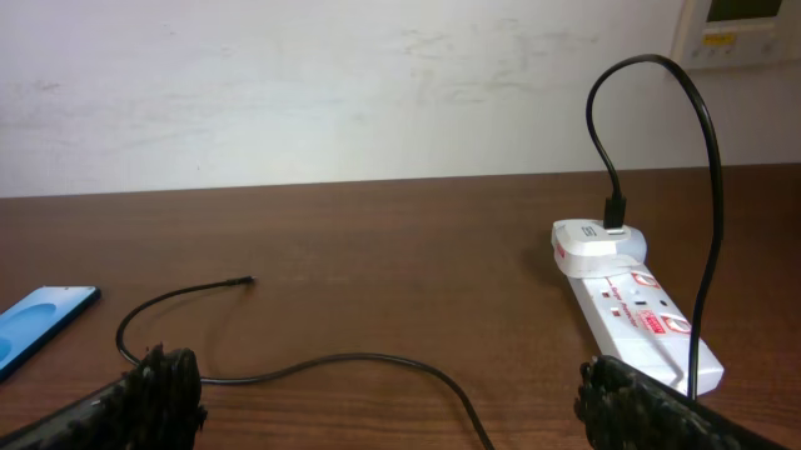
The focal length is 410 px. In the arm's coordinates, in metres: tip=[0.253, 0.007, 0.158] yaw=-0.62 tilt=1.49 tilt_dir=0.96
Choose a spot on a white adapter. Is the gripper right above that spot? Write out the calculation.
White adapter: at (638, 323)
Where the gripper would land: below the image
Error right in the image: about 0.167 m
Error up in the image: about 0.162 m
Image right, in the arm's axes = (cos(yaw), sin(yaw)) = (cos(-0.62), sin(-0.62)) = (0.814, -0.581)
Image up, in the arm's axes = (-sin(yaw), cos(yaw)) = (0.581, 0.814)
Move = error right * image right + error up * image up = 0.167 * (0.814, -0.581) + 0.162 * (0.581, 0.814) = (0.230, 0.035) m
Goal = tip + move = (0.253, 0.007) + (0.230, 0.035) = (0.483, 0.042) m
Distance to move = sqrt(0.230^2 + 0.035^2) = 0.233 m
Lined up (within 0.02 m)? 0.233 >= 0.02, so no
